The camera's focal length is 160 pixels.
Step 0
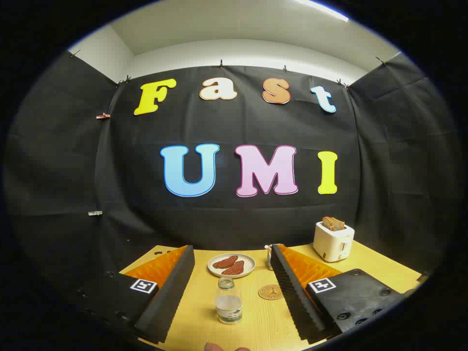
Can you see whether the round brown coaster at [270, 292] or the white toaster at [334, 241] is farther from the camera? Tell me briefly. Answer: The more distant is the white toaster.
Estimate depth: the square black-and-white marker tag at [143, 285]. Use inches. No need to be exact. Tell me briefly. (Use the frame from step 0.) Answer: I'd say 2 inches.
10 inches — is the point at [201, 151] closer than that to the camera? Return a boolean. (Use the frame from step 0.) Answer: False
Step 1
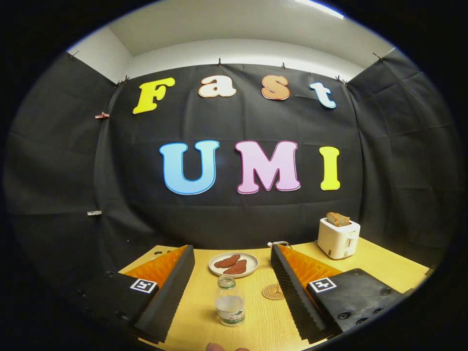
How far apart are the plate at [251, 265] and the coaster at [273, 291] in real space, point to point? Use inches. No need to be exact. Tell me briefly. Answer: I'd say 7 inches.
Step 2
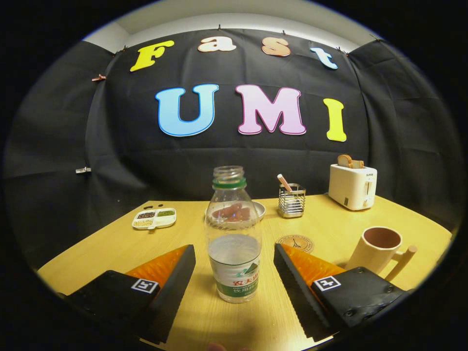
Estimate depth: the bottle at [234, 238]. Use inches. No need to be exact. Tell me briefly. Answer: Its depth is about 5 inches.
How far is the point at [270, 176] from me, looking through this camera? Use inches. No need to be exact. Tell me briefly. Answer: Somewhere near 28 inches.
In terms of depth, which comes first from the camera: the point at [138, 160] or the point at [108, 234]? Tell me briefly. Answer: The point at [108, 234] is closer.
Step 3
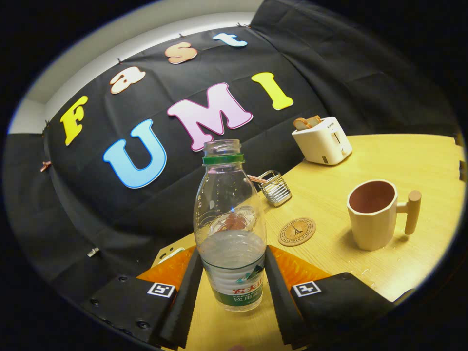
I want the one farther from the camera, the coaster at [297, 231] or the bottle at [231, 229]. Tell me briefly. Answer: That's the coaster.
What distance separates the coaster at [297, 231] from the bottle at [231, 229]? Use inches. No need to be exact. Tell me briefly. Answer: About 10 inches apart.
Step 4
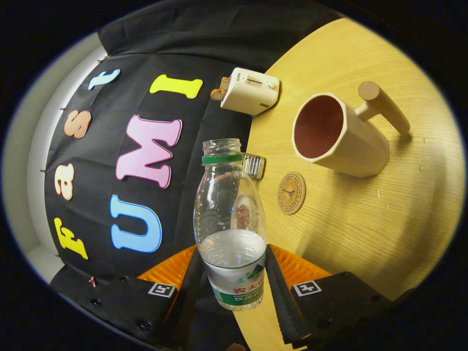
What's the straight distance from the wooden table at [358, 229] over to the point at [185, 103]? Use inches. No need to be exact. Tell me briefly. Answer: That's roughly 33 inches.
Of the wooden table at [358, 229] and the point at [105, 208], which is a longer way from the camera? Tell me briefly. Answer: I'd go with the point at [105, 208].
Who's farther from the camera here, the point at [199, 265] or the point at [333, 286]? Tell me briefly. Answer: The point at [199, 265] is more distant.
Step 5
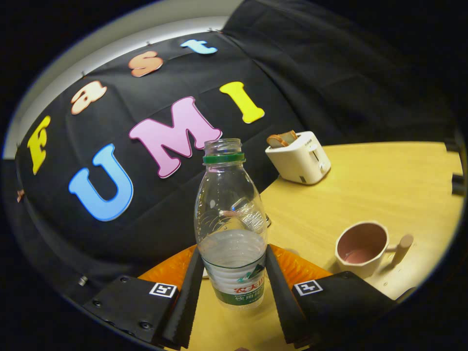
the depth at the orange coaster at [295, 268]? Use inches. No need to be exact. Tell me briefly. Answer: The depth is 4 inches.
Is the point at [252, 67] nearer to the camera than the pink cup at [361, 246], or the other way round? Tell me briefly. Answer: Should be the pink cup at [361, 246].
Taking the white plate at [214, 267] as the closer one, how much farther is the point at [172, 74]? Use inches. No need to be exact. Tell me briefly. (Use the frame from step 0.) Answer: About 12 inches further away.
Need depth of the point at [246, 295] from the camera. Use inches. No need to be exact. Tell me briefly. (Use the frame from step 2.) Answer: It's roughly 6 inches from the lens.
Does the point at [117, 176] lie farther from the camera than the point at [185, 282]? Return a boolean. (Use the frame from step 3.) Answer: True
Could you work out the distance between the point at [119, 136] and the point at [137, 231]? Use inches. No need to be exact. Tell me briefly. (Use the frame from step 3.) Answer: approx 21 inches
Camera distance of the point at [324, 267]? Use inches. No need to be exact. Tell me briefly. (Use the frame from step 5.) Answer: 8 inches, roughly.
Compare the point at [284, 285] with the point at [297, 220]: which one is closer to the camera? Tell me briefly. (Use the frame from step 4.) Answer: The point at [284, 285] is nearer the lens.
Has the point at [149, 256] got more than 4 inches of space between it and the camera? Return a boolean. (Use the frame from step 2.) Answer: True
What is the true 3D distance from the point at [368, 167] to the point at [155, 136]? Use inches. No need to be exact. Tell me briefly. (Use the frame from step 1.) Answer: roughly 55 inches
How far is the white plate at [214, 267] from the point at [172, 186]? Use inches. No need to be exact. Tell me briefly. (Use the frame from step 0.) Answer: approx 19 inches
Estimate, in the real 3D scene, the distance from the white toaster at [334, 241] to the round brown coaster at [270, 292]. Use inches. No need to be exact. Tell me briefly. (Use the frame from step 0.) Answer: Roughly 13 inches.
